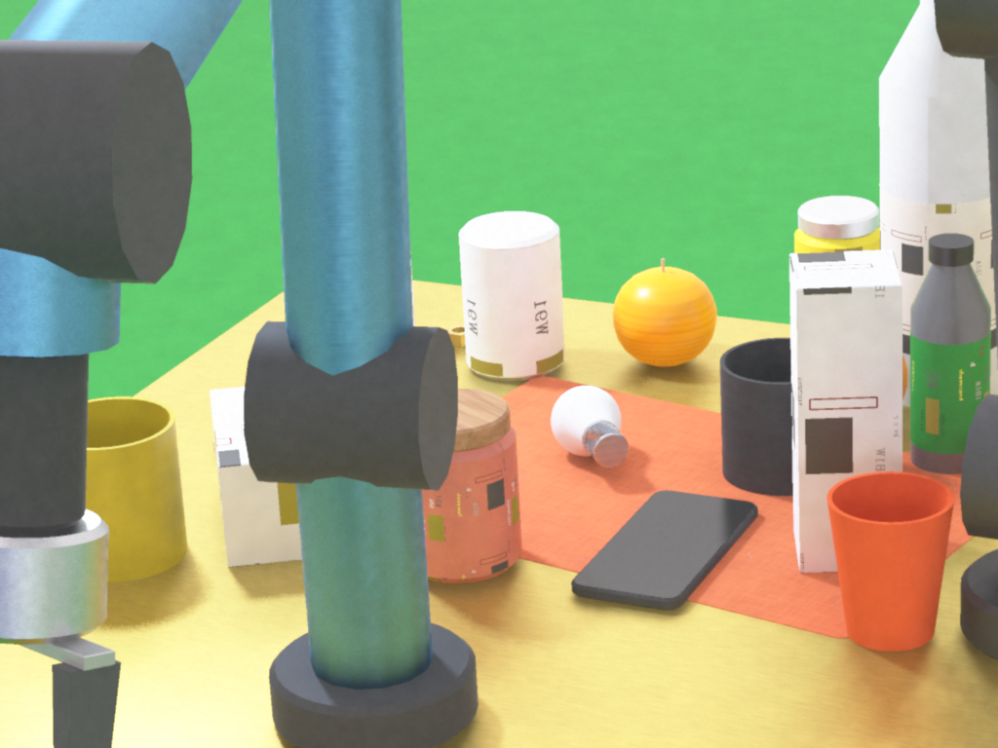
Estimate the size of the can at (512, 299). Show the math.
Physical size ≈ 12.6 cm
Edges: (507, 211), (517, 380)
Size in the image = √((517 − 507)² + (380 − 211)²) = 169 px
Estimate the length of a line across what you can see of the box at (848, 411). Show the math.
Physical size ≈ 6.7 cm
Edges: (793, 412), (902, 411)
Size in the image = √((902 − 793)² + (412 − 411)²) = 109 px
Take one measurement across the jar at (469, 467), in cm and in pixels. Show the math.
Physical size ≈ 12.4 cm
Edges: (465, 388), (475, 582)
Size in the image = √((475 − 465)² + (582 − 388)²) = 194 px
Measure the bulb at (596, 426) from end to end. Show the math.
Physical size ≈ 4.7 cm
Edges: (556, 437), (621, 420)
Size in the image = √((621 − 556)² + (437 − 420)²) = 67 px
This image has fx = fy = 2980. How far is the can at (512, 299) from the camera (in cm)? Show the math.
Distance from the camera = focal length × physical size ÷ size in the image = 2980 × 12.6 ÷ 169 = 222.2 cm
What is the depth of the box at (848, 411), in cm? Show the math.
Distance from the camera = focal length × physical size ÷ size in the image = 2980 × 6.7 ÷ 109 = 183.2 cm
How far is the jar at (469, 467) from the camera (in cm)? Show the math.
Distance from the camera = focal length × physical size ÷ size in the image = 2980 × 12.4 ÷ 194 = 190.5 cm
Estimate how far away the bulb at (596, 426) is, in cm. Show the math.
Distance from the camera = focal length × physical size ÷ size in the image = 2980 × 4.7 ÷ 67 = 209.0 cm
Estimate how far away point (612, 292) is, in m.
4.24
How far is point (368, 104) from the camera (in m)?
1.59
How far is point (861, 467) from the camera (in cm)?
185.7
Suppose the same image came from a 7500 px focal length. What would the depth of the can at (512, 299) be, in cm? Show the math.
Distance from the camera = focal length × physical size ÷ size in the image = 7500 × 12.6 ÷ 169 = 559.2 cm
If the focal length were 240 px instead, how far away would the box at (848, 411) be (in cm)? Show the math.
Distance from the camera = focal length × physical size ÷ size in the image = 240 × 6.7 ÷ 109 = 14.8 cm
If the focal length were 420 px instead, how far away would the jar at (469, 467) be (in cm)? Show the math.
Distance from the camera = focal length × physical size ÷ size in the image = 420 × 12.4 ÷ 194 = 26.8 cm
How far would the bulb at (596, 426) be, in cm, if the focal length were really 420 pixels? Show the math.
Distance from the camera = focal length × physical size ÷ size in the image = 420 × 4.7 ÷ 67 = 29.5 cm
